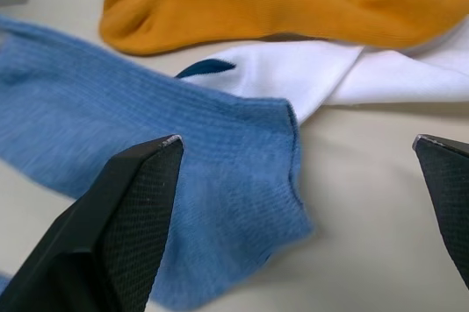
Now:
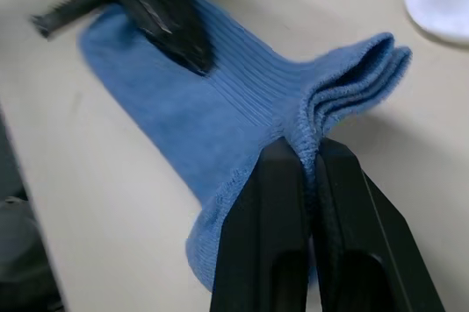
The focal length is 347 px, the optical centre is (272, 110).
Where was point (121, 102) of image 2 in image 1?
out of view
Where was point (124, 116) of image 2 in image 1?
out of view
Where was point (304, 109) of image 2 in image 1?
moved
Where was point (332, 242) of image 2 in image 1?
on the gripper
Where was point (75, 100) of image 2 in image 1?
out of view
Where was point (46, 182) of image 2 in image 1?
out of view
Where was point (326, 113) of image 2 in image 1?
on the gripper
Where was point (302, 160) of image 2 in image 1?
on the gripper
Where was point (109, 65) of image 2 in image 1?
out of view
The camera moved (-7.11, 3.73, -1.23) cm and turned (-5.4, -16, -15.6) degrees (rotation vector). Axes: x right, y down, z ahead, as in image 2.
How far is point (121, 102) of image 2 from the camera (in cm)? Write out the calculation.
In image 1: out of view, so can't triangulate
Estimated depth ≈ 19.1 cm
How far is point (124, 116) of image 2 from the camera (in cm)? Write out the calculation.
In image 1: out of view, so can't triangulate
Estimated depth ≈ 19.4 cm
